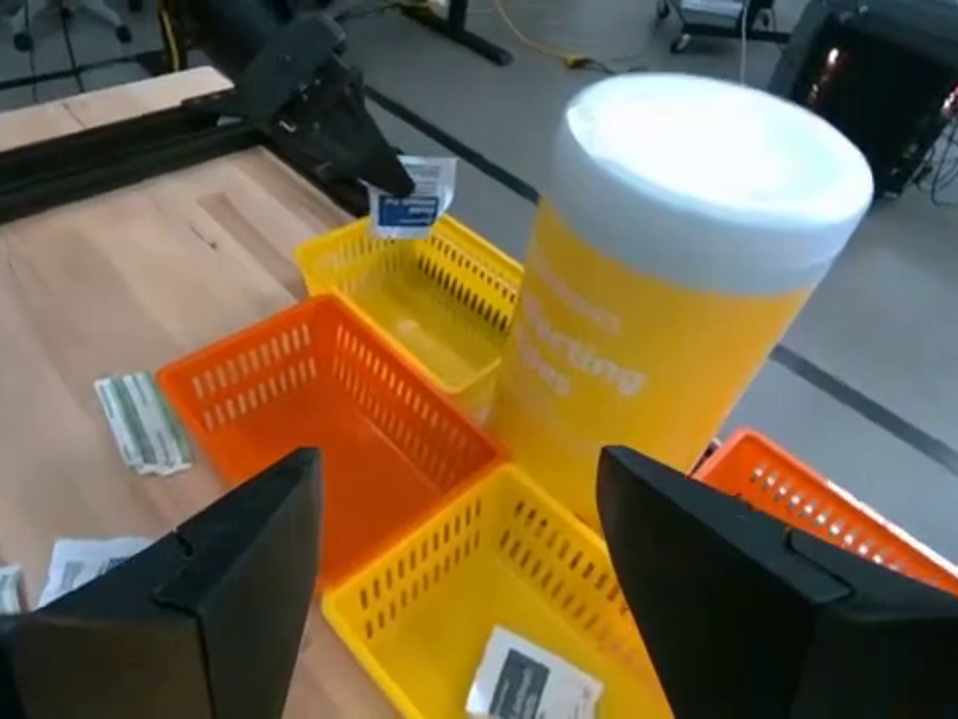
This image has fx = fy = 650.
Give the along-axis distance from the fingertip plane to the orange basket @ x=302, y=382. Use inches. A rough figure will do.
11 inches
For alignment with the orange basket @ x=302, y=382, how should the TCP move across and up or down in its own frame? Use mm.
left: 76 millimetres; down: 99 millimetres
